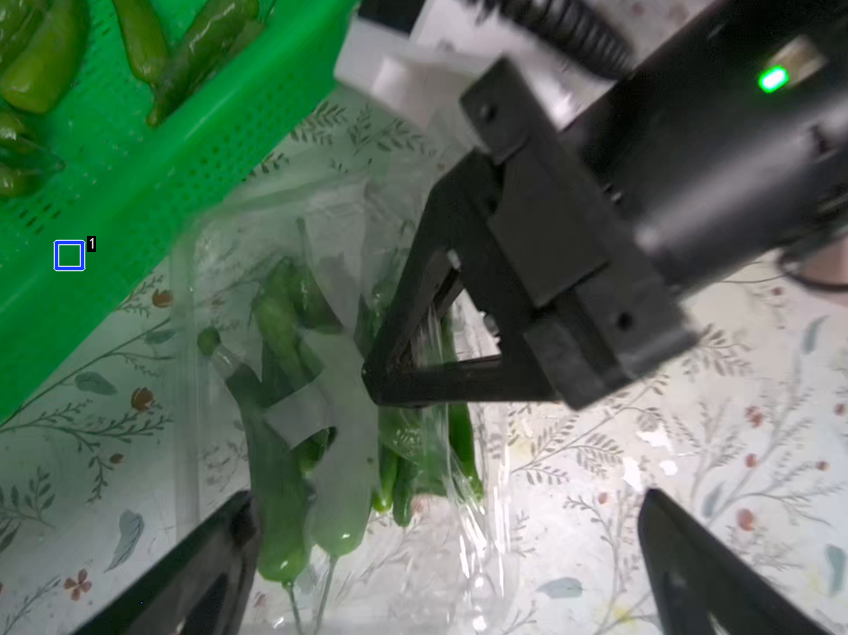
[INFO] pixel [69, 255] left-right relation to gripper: left
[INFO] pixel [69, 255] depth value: 5 inches
